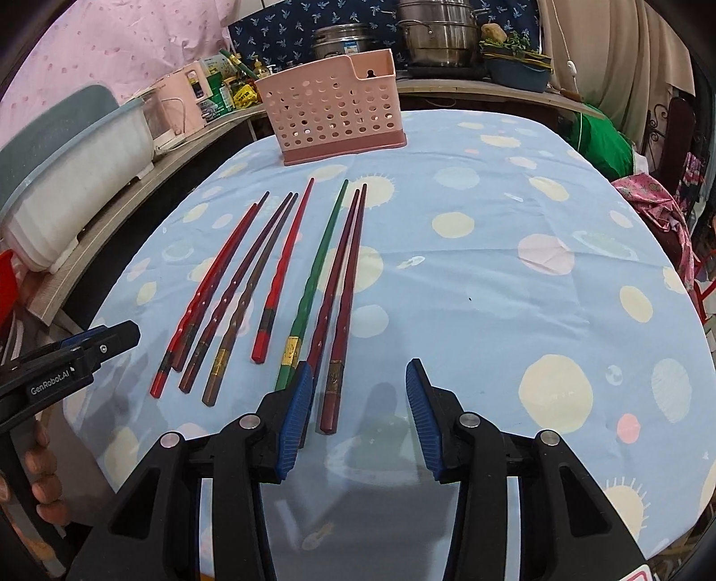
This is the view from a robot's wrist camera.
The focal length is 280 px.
**Give the depth of the spot at pixel column 194, row 238 relative to the camera. I need it in cm. Roughly is fine. Leave out the unit.**
29

**Give the depth of the spot at pixel column 326, row 473 relative to the camera. I need it in cm. Roughly is fine. Leave out the unit.**
12

**Give the depth of the spot at pixel column 233, row 177 relative to the camera. I need it in cm. Roughly is fine. Leave out the unit.**
40

**Give the depth of the spot at pixel column 341, row 244 relative to the camera. I need it in cm. Roughly is fine. Leave out the unit.**
22

